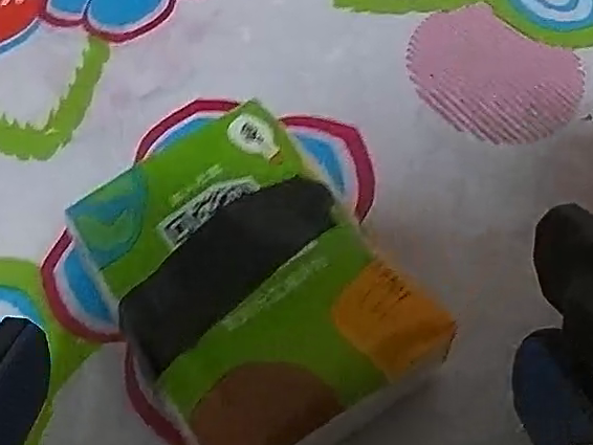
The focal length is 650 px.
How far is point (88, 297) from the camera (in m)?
0.148
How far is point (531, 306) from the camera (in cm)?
13.5
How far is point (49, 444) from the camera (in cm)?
12.6
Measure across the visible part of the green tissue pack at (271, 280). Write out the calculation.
True size ≈ 5.1 cm
Edge pixels: (138, 368), (357, 225)
Size in the image = √((357 − 138)² + (368 − 225)²) = 262 px
